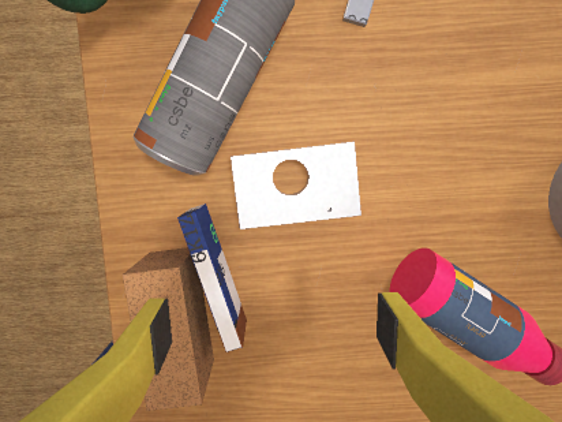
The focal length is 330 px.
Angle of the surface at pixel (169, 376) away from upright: 90°
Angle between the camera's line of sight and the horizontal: 80°
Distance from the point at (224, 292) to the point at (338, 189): 4 inches
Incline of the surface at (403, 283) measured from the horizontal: 90°
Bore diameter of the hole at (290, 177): 1 inch
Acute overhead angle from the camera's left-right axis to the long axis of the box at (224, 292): 72°
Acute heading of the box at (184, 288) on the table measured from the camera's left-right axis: 83°
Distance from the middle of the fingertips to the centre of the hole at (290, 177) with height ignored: 2 inches
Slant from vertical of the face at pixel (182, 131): 76°
